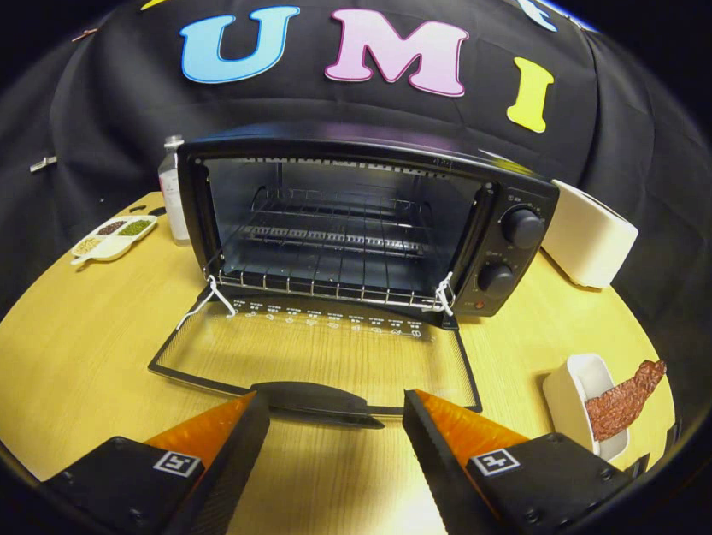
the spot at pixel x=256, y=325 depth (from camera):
26.4 centimetres
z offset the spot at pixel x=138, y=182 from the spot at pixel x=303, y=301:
30.1 centimetres
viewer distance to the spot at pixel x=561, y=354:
26.0 centimetres
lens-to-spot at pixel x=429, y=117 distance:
60.2 centimetres
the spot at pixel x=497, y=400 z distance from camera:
21.0 centimetres
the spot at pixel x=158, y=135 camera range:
54.1 centimetres
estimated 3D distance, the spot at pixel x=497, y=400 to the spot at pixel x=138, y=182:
95.9 centimetres
